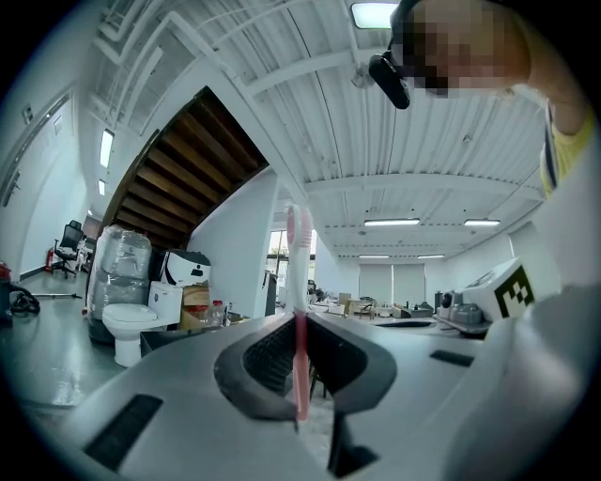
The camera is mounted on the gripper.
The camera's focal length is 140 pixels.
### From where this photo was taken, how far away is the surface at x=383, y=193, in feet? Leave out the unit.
7.9

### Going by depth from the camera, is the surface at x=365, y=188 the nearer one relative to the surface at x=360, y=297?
yep

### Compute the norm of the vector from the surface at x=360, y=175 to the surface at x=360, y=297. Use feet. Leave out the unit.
17.6

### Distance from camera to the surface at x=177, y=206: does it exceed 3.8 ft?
yep

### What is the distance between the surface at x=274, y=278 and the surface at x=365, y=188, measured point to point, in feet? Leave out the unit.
6.9

